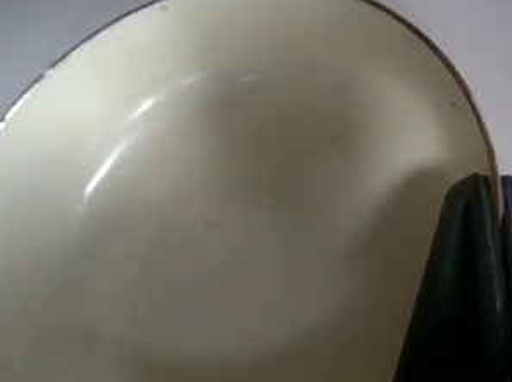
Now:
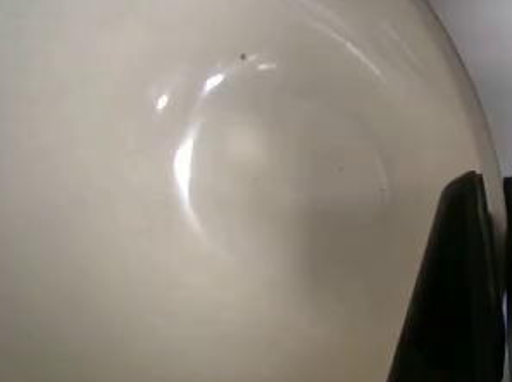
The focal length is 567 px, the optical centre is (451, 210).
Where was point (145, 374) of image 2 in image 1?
out of view
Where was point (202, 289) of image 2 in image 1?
out of view
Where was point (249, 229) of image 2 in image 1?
out of view
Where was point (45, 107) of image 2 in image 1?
out of view
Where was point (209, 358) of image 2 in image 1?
out of view
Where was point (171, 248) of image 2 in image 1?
out of view
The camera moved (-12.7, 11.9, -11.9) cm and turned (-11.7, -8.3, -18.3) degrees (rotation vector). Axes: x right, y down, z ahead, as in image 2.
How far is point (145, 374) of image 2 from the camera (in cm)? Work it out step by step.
Same point in image 1: out of view, so can't triangulate
Estimated depth ≈ 16.7 cm
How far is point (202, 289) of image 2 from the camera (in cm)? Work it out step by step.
Same point in image 1: out of view, so can't triangulate
Estimated depth ≈ 17.8 cm
